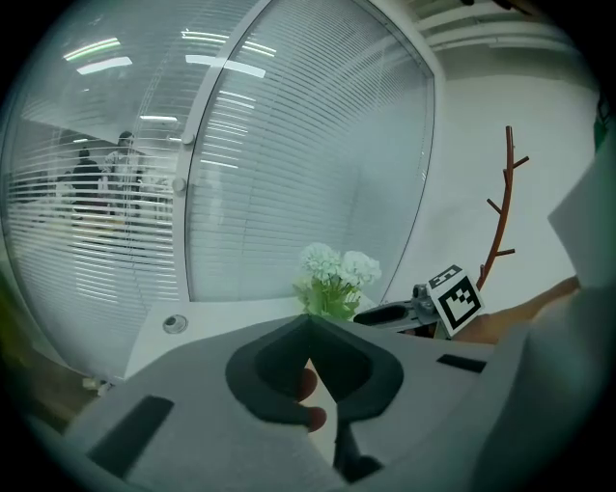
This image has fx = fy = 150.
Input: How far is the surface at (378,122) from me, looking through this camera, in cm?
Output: Close to 44.1 centimeters.
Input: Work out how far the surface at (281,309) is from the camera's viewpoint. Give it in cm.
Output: Close to 45.4 centimeters.
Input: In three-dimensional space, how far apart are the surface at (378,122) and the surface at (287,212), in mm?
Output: Roughly 522 millimeters.
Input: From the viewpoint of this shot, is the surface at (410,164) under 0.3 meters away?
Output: No.
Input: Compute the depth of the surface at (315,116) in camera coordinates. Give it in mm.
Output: Its depth is about 344 millimeters.
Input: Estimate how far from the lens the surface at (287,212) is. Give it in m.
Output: Roughly 0.421 meters from the viewpoint.
